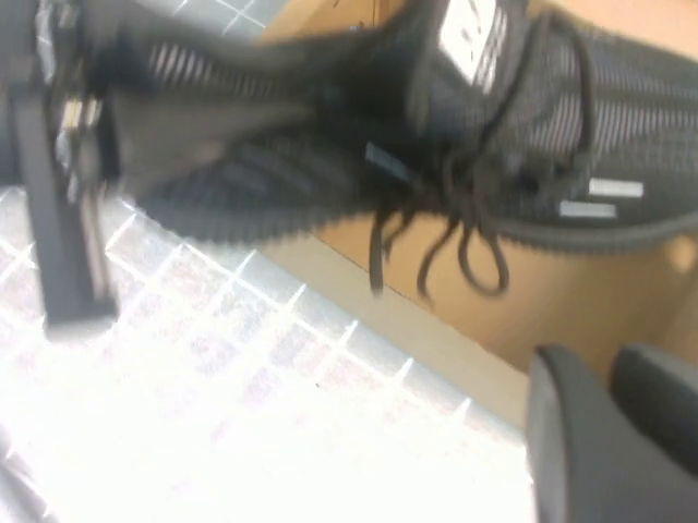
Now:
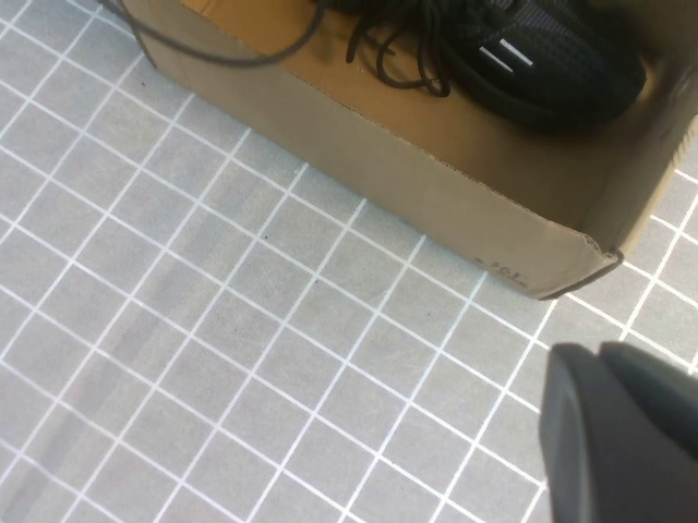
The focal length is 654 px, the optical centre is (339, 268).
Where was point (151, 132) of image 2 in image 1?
[213, 283]
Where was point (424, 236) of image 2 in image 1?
[469, 400]
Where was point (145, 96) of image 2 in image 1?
[210, 249]
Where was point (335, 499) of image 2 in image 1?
out of view
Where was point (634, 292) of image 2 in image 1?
hidden
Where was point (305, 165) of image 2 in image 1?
[356, 320]
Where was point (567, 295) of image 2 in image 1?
hidden
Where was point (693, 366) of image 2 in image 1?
out of view
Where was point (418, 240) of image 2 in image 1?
[462, 401]
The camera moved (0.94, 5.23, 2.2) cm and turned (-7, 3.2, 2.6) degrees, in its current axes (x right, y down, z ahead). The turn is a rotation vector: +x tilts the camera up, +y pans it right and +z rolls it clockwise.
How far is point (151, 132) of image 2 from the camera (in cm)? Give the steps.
Match in image 1: (213, 283)
Lens distortion: small
Corrected for the turn = (213, 283) rotated by (7, -3.2, -2.6) degrees = (173, 209)
Shift in y = 209 - 132 = 77 px
Pixels from centre = 209 - 268 = -59 px
Depth = (focal length × move down - pixels from centre × move ahead) / shift = (654 × 5.23 - (-59) × 2.2) / 77 = (3420.42 - (-129.8)) / 77 = 3550.22 / 77 = 46.1 cm
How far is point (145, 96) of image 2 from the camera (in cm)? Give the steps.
Match in image 1: (210, 249)
Lens distortion: small
Corrected for the turn = (210, 249) rotated by (7, -3.2, -2.6) degrees = (167, 174)
Shift in y = 174 - 96 = 78 px
Pixels from centre = 174 - 268 = -94 px
Depth = (focal length × move down - pixels from centre × move ahead) / shift = (654 × 5.23 - (-94) × 2.2) / 78 = (3420.42 - (-206.8)) / 78 = 3627.22 / 78 = 46.5 cm
